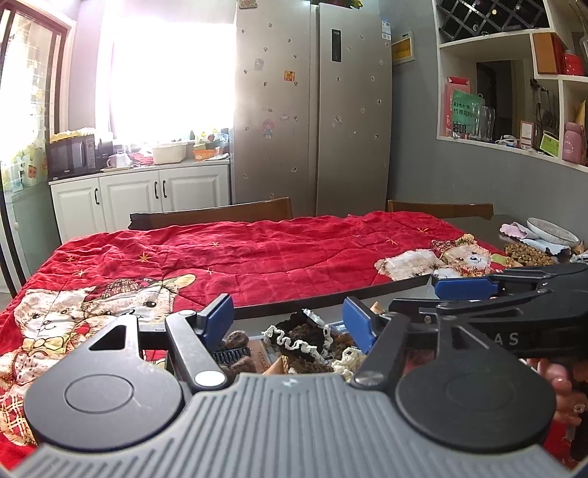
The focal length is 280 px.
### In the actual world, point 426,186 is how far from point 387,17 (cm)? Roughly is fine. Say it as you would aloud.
one hundred twenty centimetres

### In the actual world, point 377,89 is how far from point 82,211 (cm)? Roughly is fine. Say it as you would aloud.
two hundred six centimetres

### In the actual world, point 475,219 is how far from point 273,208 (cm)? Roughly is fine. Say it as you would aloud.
sixty-six centimetres

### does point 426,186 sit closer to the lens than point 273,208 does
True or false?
false

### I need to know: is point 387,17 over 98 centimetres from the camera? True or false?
true

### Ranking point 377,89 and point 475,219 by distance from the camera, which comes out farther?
point 377,89

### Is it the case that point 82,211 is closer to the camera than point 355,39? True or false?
false

